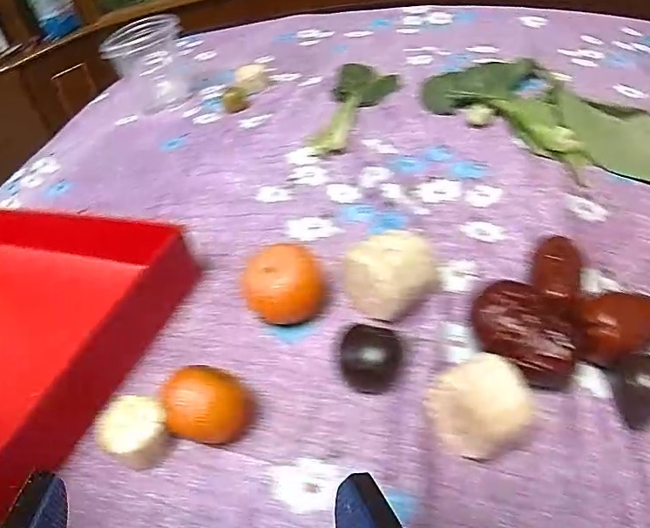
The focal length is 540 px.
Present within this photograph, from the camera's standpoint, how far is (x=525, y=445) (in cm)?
17.7

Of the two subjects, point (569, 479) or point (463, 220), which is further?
point (463, 220)

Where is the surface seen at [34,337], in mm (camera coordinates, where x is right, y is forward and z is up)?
(-156, 256, -37)

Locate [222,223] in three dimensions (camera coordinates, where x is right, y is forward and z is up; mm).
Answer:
(-61, 317, 25)

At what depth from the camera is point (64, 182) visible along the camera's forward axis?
1.383 ft

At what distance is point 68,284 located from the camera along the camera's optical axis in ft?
0.945

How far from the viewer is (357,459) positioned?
0.184 metres

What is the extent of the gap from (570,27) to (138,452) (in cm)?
60.2

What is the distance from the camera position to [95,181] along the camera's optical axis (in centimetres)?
40.4

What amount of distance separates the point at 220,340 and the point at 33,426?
94 mm

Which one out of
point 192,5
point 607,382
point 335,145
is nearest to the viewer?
point 607,382

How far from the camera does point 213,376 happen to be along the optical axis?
18.9cm

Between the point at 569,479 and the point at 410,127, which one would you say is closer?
the point at 569,479

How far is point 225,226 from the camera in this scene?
0.313 metres

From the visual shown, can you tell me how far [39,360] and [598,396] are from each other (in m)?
0.261

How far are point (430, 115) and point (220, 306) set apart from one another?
0.225m

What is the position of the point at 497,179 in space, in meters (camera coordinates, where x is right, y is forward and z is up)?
(0.104, 0.306, 0.052)

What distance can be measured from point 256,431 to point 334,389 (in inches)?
1.38

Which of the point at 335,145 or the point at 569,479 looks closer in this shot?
the point at 569,479

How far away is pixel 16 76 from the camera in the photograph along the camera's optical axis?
4.139ft

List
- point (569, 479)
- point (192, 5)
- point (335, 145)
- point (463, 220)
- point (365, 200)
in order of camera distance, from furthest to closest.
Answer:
point (192, 5), point (335, 145), point (365, 200), point (463, 220), point (569, 479)

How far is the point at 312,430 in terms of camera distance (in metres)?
0.196

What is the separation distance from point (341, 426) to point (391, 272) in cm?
6.5
